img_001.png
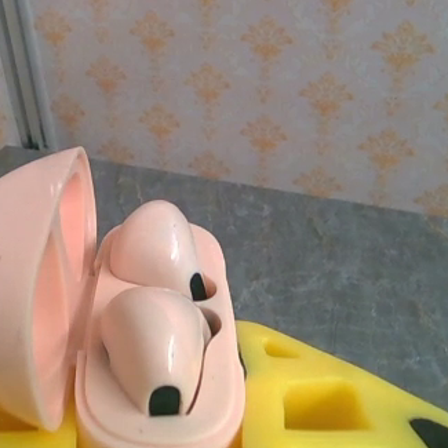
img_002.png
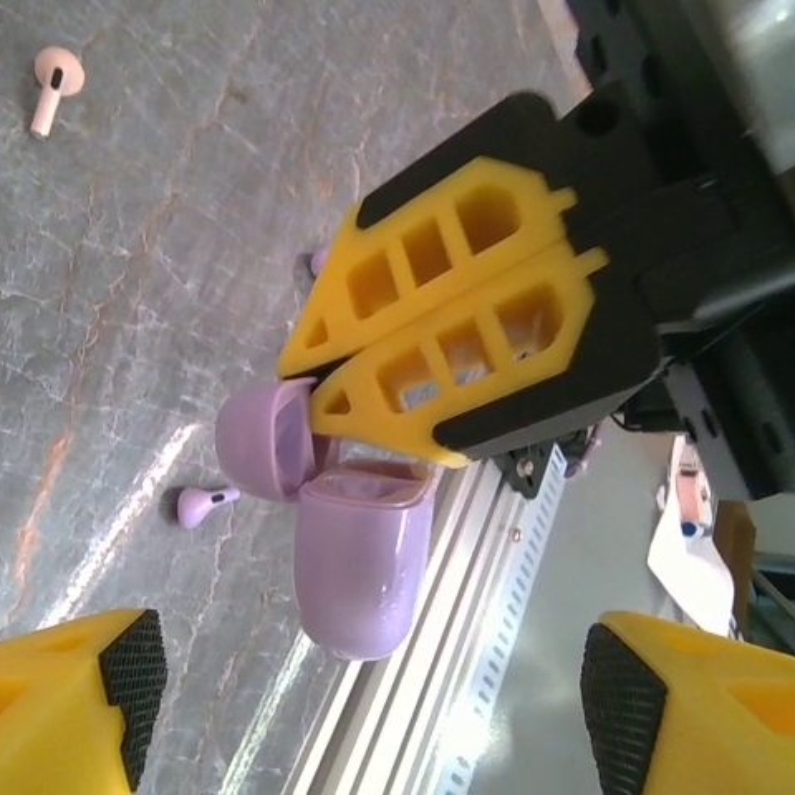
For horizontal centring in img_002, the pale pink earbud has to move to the right.
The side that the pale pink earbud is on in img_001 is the left.
